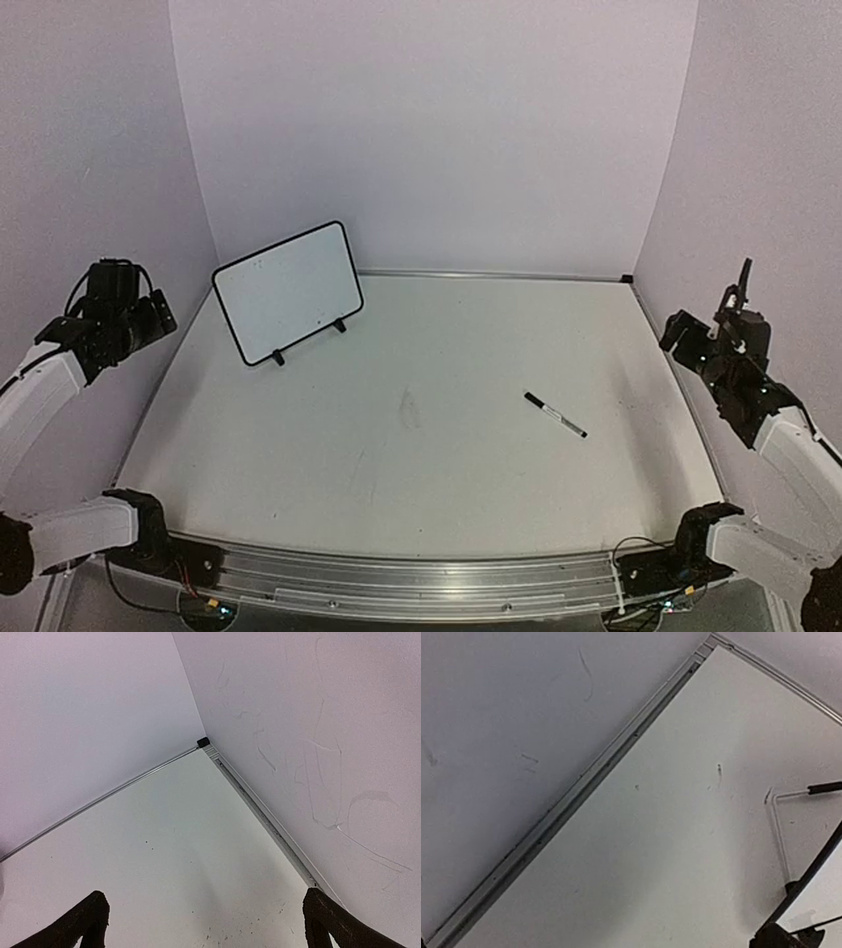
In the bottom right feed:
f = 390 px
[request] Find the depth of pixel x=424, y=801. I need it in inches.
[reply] The camera is 7.2 inches from pixel x=424, y=801.
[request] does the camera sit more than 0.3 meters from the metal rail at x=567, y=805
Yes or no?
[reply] yes
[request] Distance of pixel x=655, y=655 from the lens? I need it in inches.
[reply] It's roughly 15.0 inches from the lens.
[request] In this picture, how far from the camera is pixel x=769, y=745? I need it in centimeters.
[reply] Maybe 45.7 centimeters.
